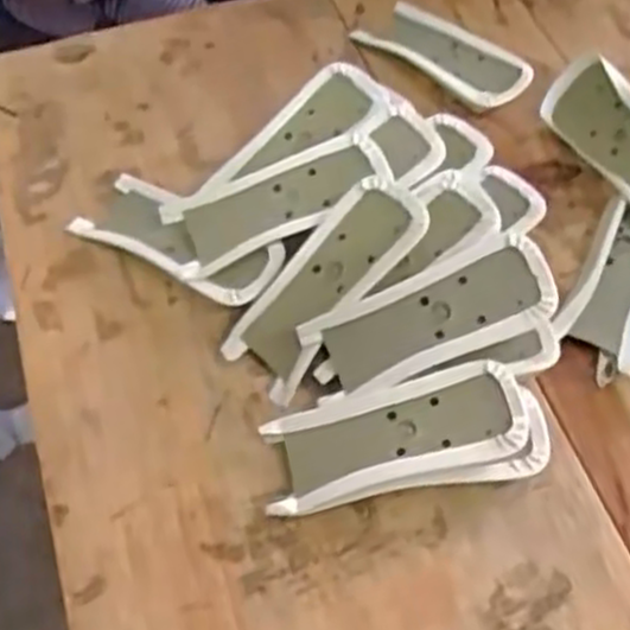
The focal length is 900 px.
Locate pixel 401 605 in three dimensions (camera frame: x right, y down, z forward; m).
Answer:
(0.037, 0.123, 0.383)

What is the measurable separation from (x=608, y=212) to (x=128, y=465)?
28.5 centimetres

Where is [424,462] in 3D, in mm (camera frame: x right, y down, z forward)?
(48, 65, 397)

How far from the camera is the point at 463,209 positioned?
447 millimetres

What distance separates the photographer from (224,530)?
15.89 inches

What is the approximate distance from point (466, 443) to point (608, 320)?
0.109 metres

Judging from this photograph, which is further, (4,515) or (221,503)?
(4,515)

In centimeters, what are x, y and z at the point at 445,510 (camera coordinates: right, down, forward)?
(5.9, 8.8, 40.4)

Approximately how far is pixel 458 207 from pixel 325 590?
19.4 centimetres

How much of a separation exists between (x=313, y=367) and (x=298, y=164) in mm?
114

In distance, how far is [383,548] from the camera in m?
0.398

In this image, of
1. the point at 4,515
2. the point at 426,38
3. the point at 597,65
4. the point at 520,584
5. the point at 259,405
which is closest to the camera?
the point at 520,584

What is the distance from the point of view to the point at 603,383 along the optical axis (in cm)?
43.6

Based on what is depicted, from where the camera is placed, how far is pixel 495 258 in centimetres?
41.7

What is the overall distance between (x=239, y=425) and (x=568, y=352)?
0.546 feet

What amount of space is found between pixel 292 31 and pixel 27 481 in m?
0.828

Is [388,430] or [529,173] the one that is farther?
[529,173]

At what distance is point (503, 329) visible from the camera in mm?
411

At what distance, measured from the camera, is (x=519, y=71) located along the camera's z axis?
0.540m

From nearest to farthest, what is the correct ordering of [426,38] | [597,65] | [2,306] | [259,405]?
[259,405] → [597,65] → [426,38] → [2,306]

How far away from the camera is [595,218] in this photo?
49.8 centimetres

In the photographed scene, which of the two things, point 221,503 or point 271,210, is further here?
point 271,210

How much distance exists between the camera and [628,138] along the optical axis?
0.491 meters
